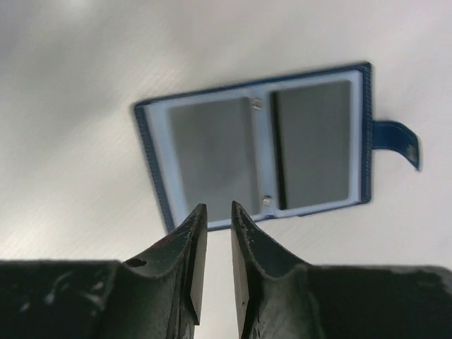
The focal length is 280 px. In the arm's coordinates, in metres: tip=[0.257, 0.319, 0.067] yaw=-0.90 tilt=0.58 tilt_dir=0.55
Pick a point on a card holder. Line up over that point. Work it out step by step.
Card holder: pixel (283, 145)
Spot straight below the gripper: (215, 181)
Error right in the picture ~ 0.047 m
Error up in the picture ~ 0.025 m
Picture right, in the arm's axes = (cos(yaw), sin(yaw)) = (cos(-0.90), sin(-0.90)) = (0.622, -0.783)
Picture up, in the arm's axes = (-sin(yaw), cos(yaw)) = (0.783, 0.622)
Move = error right * picture right + error up * picture up = 0.047 * (0.622, -0.783) + 0.025 * (0.783, 0.622) = (0.049, -0.021) m
New position = tip + move = (0.257, 0.319) + (0.049, -0.021) = (0.306, 0.298) m
Distance to move = sqrt(0.049**2 + (-0.021)**2) = 0.053 m
Lined up already (within 0.02 m)? 0.053 >= 0.02, so no
